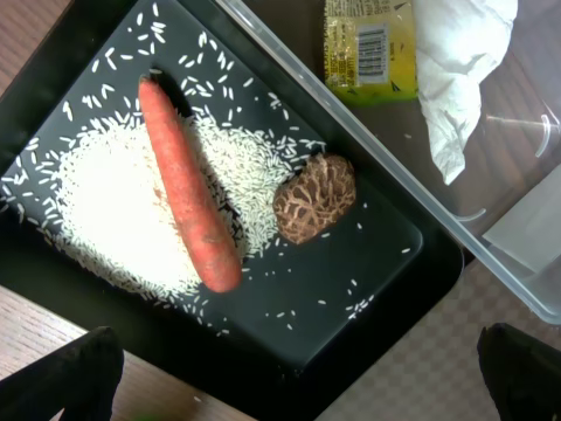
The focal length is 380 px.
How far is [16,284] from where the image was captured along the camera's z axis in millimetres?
217

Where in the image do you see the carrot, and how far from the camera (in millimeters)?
(188,186), 224 millimeters

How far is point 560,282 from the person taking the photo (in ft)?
0.70

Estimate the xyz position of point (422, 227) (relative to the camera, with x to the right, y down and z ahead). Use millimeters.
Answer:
(107, 13, 279)

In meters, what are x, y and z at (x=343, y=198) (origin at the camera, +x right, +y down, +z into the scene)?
(0.040, -0.008, 0.243)

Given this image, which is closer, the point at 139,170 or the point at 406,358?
the point at 139,170

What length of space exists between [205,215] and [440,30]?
0.17 meters

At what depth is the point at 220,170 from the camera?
0.25 metres

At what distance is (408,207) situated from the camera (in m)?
0.27

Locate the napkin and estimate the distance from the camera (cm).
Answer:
(457,59), 22.0 cm

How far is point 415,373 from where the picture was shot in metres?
0.33

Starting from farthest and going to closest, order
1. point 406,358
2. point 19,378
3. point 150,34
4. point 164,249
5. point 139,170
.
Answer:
1. point 406,358
2. point 164,249
3. point 139,170
4. point 150,34
5. point 19,378

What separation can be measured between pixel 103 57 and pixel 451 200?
0.25m

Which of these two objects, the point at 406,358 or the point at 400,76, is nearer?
the point at 400,76

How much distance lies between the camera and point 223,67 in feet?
0.74

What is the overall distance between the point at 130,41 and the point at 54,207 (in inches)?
4.38

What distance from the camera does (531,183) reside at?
278 millimetres

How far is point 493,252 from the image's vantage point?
0.27 m

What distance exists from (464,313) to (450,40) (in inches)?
8.78
